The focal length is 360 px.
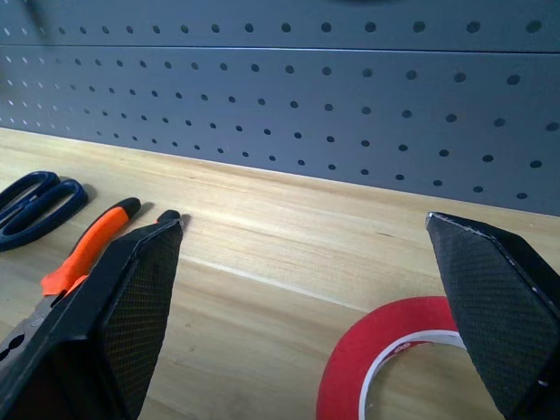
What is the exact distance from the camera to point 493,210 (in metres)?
0.238

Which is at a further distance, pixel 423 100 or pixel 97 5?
pixel 97 5

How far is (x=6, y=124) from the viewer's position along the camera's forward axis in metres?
0.420

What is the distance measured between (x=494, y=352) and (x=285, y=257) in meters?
0.166

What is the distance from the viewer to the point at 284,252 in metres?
0.238

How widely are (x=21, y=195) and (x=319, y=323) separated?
295 mm

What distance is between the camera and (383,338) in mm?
175

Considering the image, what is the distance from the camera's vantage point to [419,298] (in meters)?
0.191

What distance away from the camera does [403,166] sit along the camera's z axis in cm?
24.4

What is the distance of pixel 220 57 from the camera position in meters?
0.239

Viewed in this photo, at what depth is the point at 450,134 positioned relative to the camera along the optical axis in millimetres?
216

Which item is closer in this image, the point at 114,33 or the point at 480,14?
the point at 480,14

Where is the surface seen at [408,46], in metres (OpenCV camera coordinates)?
(0.069, -0.088, 0.190)

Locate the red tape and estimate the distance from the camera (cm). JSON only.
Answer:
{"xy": [386, 357], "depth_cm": 17.1}

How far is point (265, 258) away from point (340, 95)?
4.55 inches

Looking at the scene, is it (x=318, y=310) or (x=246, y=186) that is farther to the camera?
(x=246, y=186)

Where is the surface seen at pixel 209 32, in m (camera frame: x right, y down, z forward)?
(-0.046, -0.116, 0.228)

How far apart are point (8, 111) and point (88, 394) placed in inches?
18.22
